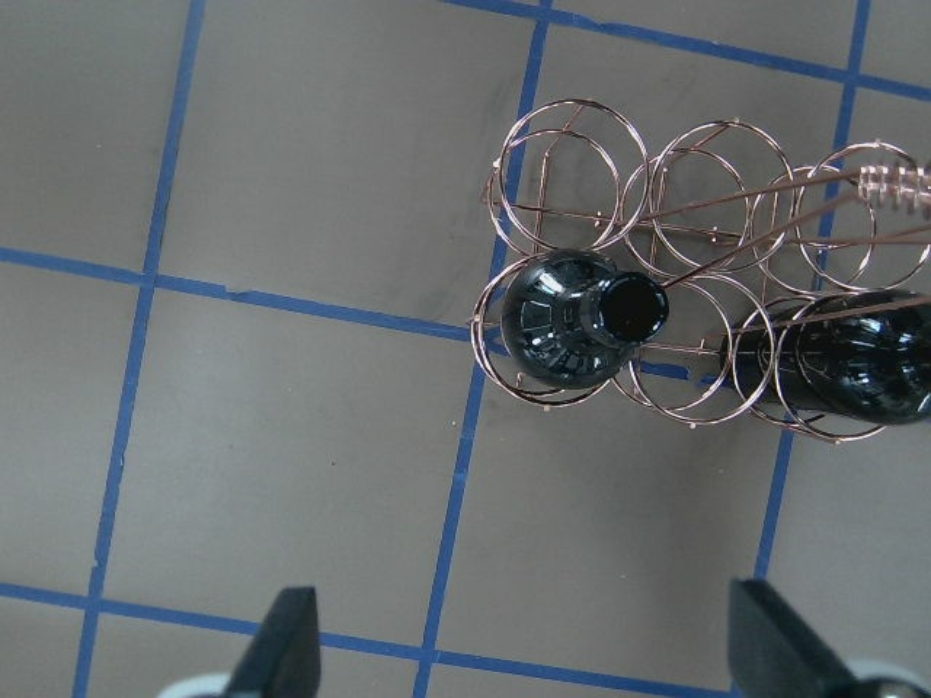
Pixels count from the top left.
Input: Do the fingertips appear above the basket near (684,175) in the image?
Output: nope
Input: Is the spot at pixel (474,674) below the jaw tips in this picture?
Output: yep
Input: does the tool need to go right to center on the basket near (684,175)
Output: yep
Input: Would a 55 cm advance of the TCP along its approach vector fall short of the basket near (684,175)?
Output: nope
